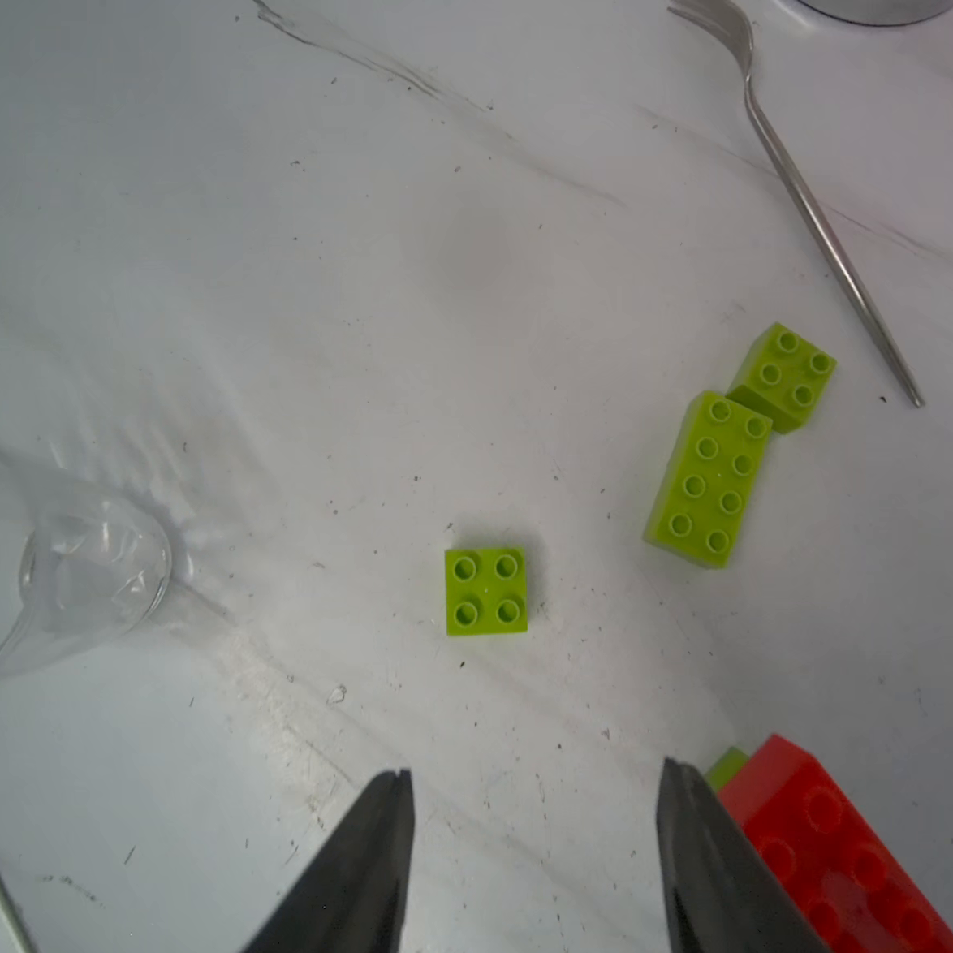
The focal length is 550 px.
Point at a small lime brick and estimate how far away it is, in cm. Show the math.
Location: (784, 373)
Edges: (761, 412), (806, 340)
Size in pixels = sqrt((806 - 761)^2 + (412 - 340)^2) = 85 px
Real size: about 3.5 cm
Depth = focal length * real size / size in pixels = 550 * 3.5 / 85 = 22.6 cm
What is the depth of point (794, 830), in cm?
13.4
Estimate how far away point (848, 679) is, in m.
0.234
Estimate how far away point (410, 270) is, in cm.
24.5
